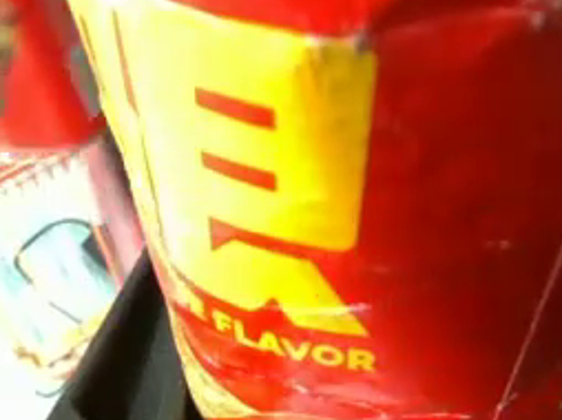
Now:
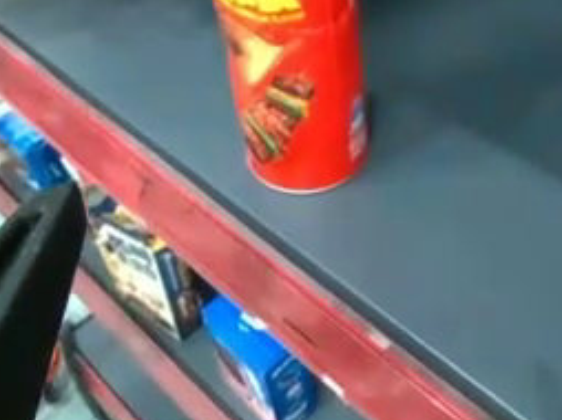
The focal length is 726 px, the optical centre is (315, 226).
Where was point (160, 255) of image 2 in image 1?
hidden
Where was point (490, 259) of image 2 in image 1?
out of view
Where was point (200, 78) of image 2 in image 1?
hidden
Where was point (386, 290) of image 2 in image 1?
out of view
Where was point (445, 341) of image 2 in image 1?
out of view
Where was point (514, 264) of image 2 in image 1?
out of view
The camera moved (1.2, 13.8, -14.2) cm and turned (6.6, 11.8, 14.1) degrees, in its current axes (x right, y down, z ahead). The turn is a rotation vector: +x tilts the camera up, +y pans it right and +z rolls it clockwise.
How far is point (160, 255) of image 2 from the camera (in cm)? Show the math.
Same point in image 1: hidden, so can't triangulate
Depth by eye ≈ 68.2 cm
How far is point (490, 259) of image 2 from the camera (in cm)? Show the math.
Same point in image 1: out of view, so can't triangulate
Depth by eye ≈ 33.9 cm
